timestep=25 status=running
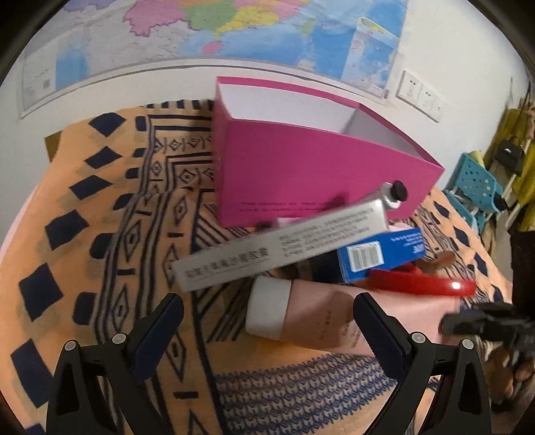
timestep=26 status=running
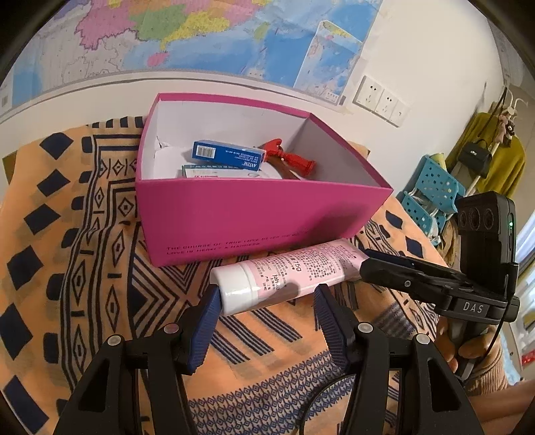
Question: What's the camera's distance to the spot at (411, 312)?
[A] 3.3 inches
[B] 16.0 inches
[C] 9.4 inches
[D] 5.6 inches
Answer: C

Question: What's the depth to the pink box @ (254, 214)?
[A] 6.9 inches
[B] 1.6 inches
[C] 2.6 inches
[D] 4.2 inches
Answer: A

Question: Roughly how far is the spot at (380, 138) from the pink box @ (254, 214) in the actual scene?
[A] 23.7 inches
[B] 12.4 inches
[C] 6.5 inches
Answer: A

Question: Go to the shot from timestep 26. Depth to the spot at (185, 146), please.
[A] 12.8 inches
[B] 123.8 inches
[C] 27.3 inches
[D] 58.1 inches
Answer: A

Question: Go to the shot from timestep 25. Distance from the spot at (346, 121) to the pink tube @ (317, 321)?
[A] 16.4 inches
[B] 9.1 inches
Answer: A

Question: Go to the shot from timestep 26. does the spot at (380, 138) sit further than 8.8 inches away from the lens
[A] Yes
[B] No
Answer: A

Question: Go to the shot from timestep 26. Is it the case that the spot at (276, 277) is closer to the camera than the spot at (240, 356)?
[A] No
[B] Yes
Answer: B

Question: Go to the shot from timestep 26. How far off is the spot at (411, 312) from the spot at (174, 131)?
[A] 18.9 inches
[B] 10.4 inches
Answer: A

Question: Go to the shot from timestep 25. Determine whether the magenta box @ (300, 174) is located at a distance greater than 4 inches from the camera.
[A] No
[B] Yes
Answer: B

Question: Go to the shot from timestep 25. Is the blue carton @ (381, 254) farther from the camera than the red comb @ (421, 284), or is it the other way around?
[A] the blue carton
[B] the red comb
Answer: A

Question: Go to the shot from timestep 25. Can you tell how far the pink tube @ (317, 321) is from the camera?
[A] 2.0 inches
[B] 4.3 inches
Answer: B

